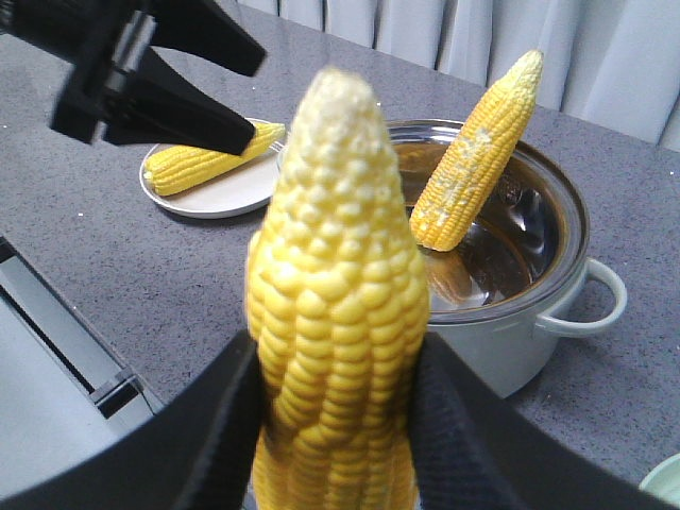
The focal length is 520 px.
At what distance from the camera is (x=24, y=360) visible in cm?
128.4

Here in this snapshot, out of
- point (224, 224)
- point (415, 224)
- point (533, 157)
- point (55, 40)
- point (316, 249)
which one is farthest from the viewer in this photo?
point (224, 224)

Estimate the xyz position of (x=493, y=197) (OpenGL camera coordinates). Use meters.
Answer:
(0.134, 0.035, -0.470)

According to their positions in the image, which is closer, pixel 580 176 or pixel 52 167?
pixel 580 176

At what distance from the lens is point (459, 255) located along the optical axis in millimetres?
496

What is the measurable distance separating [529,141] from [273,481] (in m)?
0.669

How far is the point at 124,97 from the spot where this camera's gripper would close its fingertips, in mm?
185

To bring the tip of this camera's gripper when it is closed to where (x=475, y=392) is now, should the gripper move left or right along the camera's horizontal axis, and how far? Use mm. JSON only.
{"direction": "right", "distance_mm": 22}

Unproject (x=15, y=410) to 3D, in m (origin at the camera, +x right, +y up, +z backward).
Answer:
(-0.753, -0.403, -1.217)

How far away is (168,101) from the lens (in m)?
0.253

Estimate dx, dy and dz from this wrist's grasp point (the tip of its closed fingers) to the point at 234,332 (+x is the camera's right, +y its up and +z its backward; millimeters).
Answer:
(-99, -58, -363)

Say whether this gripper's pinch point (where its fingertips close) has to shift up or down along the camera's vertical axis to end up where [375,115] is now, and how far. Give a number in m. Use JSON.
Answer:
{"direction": "up", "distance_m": 0.052}

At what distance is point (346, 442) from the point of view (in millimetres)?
108

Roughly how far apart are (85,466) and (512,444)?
0.186ft

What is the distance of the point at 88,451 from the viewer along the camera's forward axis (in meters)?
1.200

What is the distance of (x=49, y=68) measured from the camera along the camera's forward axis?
3.046ft

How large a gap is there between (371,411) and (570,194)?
1.134 ft

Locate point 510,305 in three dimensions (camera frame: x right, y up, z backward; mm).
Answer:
(110, -46, -347)

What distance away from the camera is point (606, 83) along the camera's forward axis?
0.722 metres

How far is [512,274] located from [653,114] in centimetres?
41.0

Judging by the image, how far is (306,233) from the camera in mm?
97

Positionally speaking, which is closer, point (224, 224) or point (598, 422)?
point (598, 422)

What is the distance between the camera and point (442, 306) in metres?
0.471

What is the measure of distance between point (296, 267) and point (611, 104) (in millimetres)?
759

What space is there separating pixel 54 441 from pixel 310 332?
1.290m

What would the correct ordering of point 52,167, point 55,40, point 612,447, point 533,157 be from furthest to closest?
point 52,167
point 533,157
point 612,447
point 55,40

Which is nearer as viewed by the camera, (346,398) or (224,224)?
(346,398)
